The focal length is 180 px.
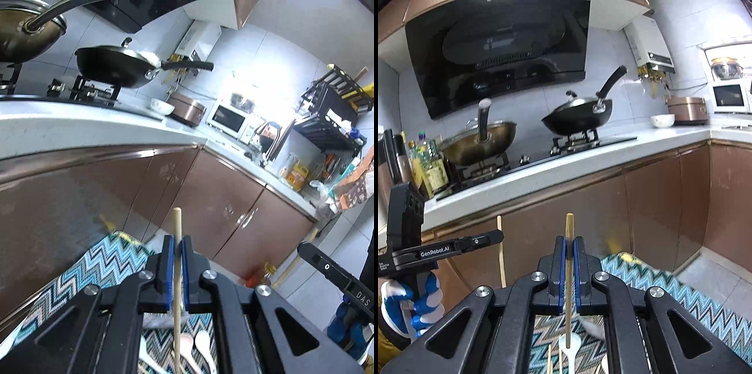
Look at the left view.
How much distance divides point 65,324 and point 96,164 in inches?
10.98

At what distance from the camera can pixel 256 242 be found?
1.067 metres

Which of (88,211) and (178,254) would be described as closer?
(178,254)

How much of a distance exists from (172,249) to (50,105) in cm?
24.6

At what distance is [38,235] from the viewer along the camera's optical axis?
0.203 m

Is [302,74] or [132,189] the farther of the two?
[302,74]

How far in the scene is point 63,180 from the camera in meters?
0.218

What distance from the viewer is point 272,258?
105.1 centimetres

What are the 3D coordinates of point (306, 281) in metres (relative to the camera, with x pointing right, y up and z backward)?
(0.785, -0.593, -0.827)

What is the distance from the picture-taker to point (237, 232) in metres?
1.091

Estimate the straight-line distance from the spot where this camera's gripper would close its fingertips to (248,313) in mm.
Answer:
77

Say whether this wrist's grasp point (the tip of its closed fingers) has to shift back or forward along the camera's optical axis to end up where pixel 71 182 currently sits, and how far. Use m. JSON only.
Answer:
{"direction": "forward", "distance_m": 0.110}

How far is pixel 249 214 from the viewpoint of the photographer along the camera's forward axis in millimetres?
1043

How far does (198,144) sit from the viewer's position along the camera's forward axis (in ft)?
3.025

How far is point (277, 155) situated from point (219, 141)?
21.00 inches

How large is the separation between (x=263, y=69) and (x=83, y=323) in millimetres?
1836

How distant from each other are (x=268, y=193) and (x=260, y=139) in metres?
0.603

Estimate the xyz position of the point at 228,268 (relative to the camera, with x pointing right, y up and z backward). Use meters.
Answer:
(0.308, -0.590, -1.169)

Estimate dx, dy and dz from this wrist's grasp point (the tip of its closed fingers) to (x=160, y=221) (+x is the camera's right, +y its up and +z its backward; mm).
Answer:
(-168, -190, -1041)

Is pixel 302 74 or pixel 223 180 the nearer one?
pixel 223 180

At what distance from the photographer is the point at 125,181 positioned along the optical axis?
16.43 inches

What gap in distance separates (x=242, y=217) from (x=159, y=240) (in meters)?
0.627

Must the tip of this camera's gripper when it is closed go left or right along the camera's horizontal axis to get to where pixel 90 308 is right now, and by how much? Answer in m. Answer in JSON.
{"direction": "left", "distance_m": 0.031}

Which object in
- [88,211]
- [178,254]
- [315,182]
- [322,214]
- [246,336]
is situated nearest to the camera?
[246,336]

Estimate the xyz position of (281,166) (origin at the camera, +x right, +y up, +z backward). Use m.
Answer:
(0.845, 0.191, -1.412)

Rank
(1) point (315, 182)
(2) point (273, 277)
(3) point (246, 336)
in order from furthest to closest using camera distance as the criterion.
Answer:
1. (2) point (273, 277)
2. (1) point (315, 182)
3. (3) point (246, 336)

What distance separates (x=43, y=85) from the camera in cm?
45.4
